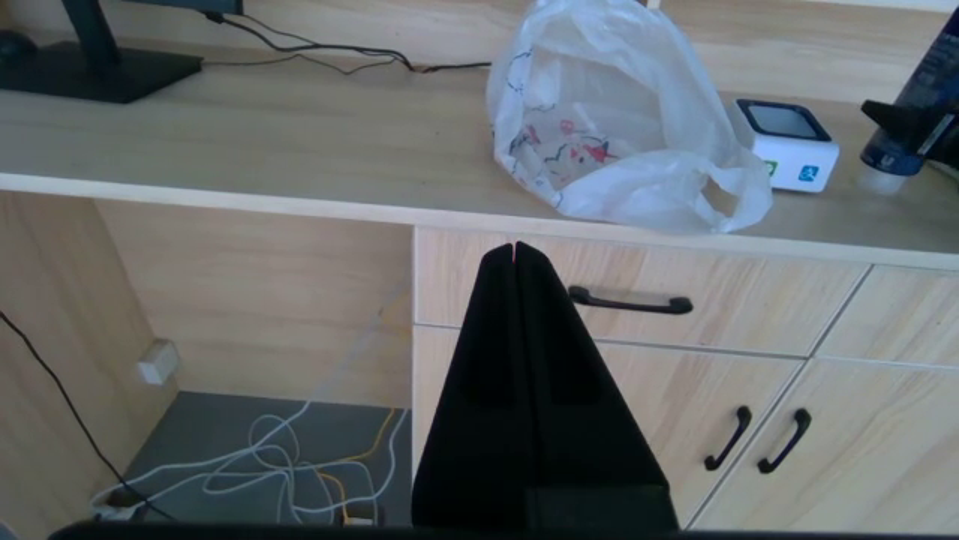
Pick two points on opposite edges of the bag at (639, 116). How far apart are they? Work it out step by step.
Physical size ≈ 25.4 cm
Edges: (490, 116), (725, 116)
Size in the image = 725 - 490 = 235 px
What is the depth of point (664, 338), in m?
0.552
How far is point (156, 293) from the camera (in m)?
1.194
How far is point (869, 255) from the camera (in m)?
0.463
